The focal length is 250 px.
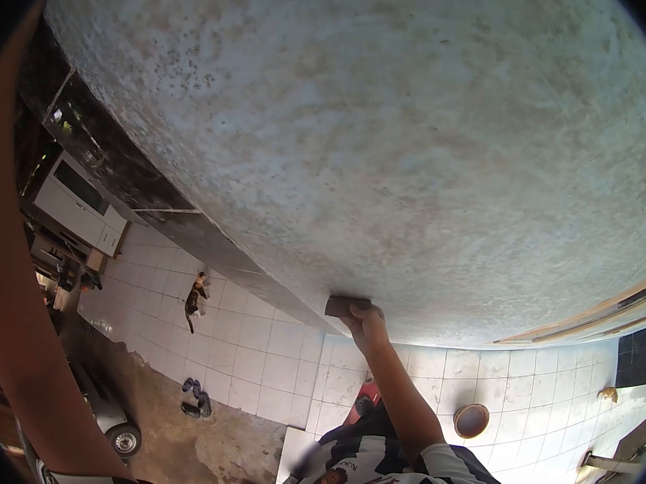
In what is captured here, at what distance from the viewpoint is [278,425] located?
1.664m

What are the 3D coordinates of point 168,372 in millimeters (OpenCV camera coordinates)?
(-1714, 1427, 2059)

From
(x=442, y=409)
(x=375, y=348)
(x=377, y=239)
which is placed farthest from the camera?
(x=442, y=409)

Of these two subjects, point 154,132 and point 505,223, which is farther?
point 505,223

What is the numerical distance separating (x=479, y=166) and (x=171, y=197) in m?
0.333

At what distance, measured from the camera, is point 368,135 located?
147 mm

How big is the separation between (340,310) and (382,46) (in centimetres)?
51.4

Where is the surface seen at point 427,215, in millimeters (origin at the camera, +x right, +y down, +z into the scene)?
(96, -25, 215)

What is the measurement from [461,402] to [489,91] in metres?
2.104

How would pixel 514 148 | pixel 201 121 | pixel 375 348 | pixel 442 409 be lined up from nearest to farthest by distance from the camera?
pixel 514 148
pixel 201 121
pixel 375 348
pixel 442 409

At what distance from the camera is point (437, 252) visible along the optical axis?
0.905 feet

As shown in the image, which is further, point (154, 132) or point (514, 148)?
point (154, 132)

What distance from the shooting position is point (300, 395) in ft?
5.665

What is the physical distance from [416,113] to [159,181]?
0.278 m

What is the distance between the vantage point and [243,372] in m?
1.954

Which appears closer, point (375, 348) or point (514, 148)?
point (514, 148)

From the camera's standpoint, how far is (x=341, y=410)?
158.7 cm

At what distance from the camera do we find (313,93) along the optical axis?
125 millimetres

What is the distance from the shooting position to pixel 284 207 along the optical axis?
0.256m

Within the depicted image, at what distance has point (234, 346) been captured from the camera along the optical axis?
2.099 m

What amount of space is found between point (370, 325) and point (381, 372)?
10.0 centimetres

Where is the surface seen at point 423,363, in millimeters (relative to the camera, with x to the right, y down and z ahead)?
(770, 933, 1640)

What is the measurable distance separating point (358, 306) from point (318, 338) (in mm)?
1555
